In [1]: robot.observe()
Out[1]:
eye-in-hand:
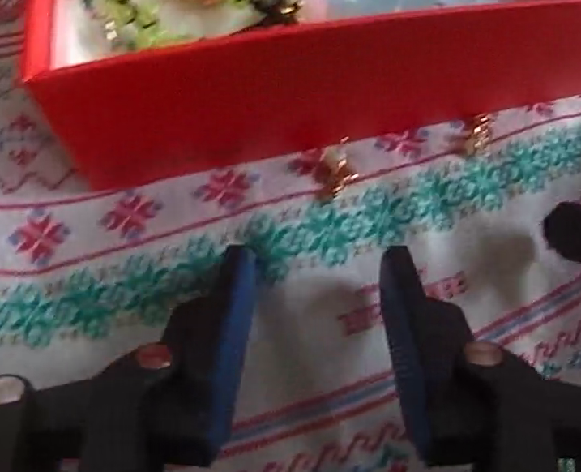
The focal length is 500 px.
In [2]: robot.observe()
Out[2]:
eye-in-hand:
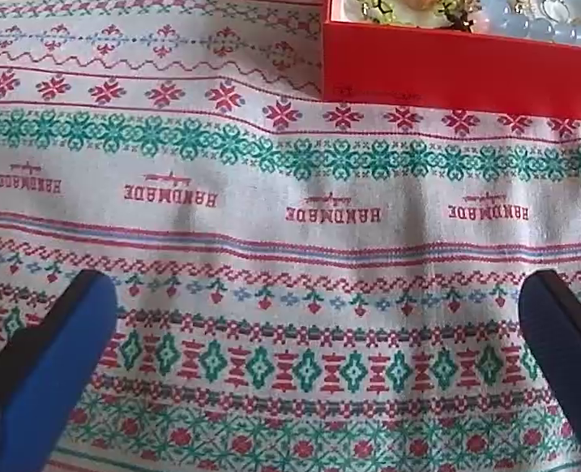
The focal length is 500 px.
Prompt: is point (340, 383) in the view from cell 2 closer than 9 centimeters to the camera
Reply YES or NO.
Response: NO

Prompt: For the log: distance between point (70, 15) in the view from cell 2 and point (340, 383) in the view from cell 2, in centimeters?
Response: 22.1 centimeters

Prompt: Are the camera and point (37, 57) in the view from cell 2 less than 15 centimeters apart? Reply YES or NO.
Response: NO

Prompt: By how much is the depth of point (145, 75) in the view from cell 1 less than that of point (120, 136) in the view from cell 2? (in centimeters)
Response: 11.0 centimeters

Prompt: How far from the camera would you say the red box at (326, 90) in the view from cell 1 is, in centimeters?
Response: 11.8 centimeters

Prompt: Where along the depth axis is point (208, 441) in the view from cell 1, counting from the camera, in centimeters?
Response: 7.4 centimeters

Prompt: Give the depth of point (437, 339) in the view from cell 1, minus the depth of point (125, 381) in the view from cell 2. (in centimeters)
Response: -9.7 centimeters

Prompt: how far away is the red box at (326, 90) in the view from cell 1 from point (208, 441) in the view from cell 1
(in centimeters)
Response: 8.4 centimeters

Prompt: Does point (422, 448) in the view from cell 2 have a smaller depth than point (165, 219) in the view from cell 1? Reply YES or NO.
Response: NO

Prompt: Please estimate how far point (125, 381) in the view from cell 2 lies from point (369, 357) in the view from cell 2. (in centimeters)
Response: 9.7 centimeters

